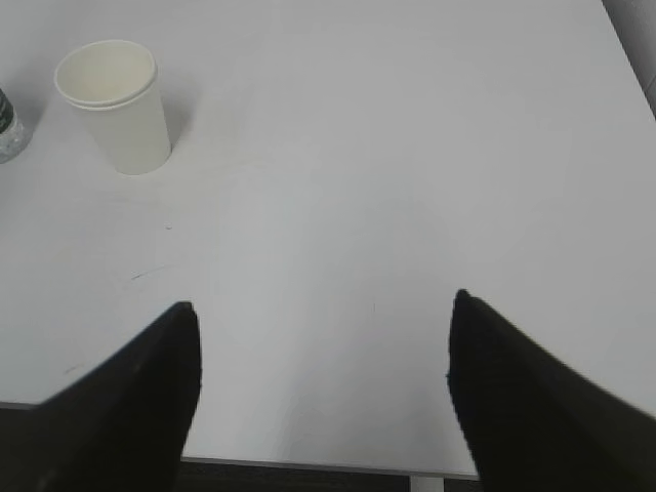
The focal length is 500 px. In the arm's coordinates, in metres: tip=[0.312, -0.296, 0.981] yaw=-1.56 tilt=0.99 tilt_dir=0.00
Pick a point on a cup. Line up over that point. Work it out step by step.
Cup: at (114, 104)
Where the gripper would land: (311, 461)
Gap right in the picture ≈ -0.139 m
Gap up in the picture ≈ 0.218 m
Picture right, in the arm's axes = (cos(yaw), sin(yaw)) = (cos(-1.56), sin(-1.56)) = (0.011, -1.000)
Picture up, in the arm's axes = (-sin(yaw), cos(yaw)) = (1.000, 0.011)
Move = gap right × picture right + gap up × picture up = -0.139 × (0.011, -1.000) + 0.218 × (1.000, 0.011) = (0.216, 0.141) m
Goal = tip + move = (0.312, -0.296) + (0.216, 0.141) = (0.528, -0.155) m
Length of the move = √(0.216² + 0.141²) = 0.258 m
Lined up before the move (within 0.02 m)? 0.258 ≥ 0.02, so no
